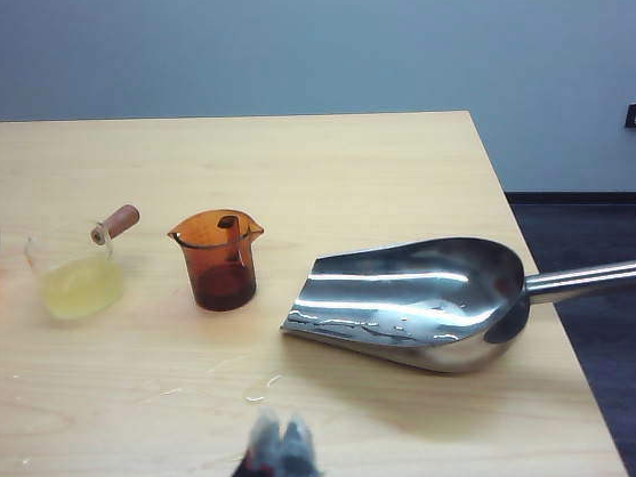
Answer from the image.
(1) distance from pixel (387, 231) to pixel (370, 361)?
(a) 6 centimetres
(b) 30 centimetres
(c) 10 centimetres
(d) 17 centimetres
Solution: d
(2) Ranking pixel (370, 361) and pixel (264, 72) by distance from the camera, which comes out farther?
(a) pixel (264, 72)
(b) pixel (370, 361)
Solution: a
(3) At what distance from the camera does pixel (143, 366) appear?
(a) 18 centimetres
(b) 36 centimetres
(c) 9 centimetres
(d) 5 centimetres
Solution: b
